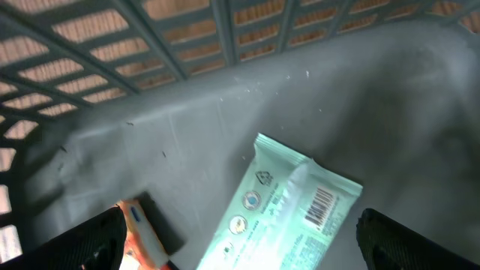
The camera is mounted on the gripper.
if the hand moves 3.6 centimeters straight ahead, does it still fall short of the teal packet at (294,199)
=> yes
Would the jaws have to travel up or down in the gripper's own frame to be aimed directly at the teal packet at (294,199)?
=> down
